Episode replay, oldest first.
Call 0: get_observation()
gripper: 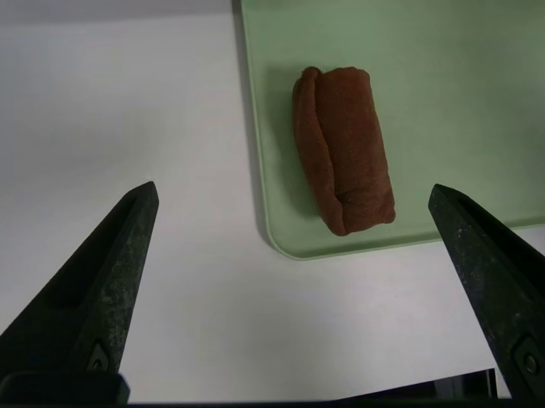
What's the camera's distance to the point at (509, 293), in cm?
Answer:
8.4 cm
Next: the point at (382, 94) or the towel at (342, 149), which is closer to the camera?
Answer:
the towel at (342, 149)
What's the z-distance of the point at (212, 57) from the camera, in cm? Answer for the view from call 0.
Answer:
32.0 cm
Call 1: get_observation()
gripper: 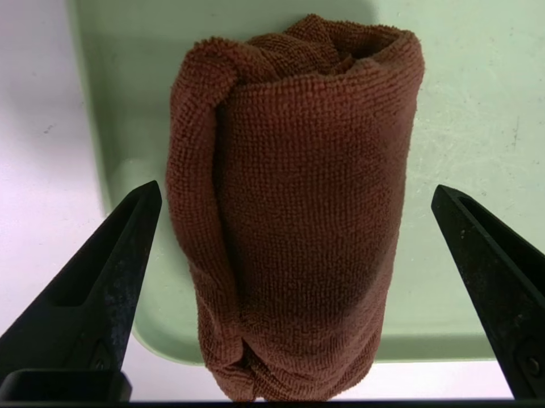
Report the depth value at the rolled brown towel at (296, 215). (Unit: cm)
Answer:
9.1 cm
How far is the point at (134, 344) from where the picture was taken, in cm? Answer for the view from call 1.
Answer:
19.4 cm
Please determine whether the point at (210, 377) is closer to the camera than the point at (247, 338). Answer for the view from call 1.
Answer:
no
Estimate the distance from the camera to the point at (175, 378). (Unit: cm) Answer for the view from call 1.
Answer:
20.9 cm
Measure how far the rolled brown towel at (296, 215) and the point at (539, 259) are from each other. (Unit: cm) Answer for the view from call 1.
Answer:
5.9 cm
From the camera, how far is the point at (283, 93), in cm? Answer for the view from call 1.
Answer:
7.7 cm
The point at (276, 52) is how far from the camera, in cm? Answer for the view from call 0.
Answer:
32.7 cm
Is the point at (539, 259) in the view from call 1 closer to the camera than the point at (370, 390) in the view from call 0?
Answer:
yes
